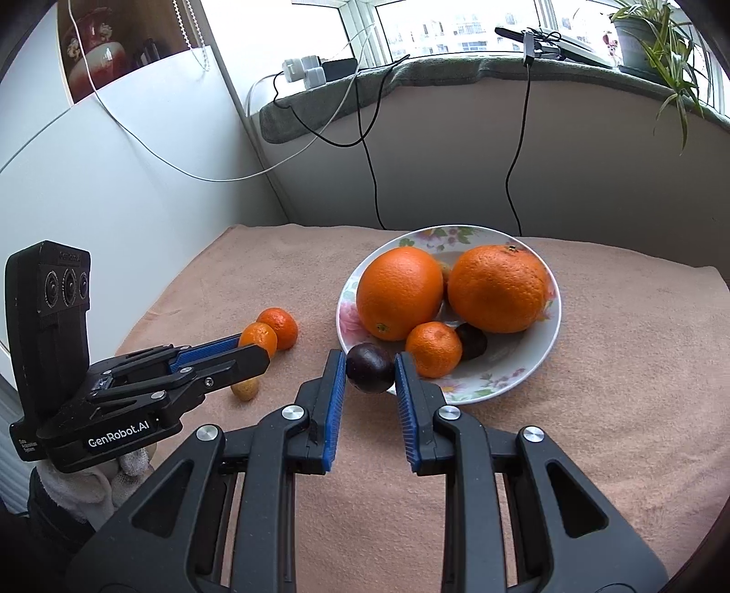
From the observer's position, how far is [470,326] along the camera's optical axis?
0.185 m

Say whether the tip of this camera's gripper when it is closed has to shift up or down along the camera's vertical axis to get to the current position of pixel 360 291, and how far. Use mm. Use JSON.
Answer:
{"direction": "up", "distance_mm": 34}

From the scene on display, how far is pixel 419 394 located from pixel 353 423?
0.118 metres

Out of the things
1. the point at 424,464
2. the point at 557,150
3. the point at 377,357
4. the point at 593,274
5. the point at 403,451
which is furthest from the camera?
the point at 557,150

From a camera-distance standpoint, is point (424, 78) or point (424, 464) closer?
point (424, 464)

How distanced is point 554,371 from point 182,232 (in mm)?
551

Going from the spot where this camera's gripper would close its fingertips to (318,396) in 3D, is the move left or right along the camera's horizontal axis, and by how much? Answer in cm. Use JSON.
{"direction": "left", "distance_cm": 1.7}

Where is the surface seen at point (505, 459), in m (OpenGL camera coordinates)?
(0.039, -0.047, -0.060)

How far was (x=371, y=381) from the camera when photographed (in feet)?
0.394

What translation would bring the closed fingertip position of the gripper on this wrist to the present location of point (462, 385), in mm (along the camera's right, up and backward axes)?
(59, -25, -33)

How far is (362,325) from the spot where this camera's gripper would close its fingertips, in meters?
0.094

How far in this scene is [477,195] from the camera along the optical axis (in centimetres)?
39.0

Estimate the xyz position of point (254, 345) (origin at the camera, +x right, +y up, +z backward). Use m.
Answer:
(-0.062, -0.032, -0.144)

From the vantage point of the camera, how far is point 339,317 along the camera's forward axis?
221 millimetres

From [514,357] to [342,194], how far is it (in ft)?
1.422

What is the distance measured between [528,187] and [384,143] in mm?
229

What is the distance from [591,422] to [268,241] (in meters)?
0.447

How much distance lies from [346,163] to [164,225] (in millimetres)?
336

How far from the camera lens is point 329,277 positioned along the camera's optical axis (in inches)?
12.20

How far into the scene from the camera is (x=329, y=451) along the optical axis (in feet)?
0.223

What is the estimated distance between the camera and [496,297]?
0.156 m

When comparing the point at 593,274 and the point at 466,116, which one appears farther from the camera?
the point at 466,116

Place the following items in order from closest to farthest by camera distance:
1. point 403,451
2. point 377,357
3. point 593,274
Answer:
point 377,357 < point 403,451 < point 593,274

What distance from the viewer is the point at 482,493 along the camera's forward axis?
4.6cm

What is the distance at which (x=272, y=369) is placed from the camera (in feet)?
0.791

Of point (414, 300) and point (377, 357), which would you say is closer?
point (377, 357)

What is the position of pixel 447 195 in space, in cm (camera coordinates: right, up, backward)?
(12.7, 14.6, -41.3)
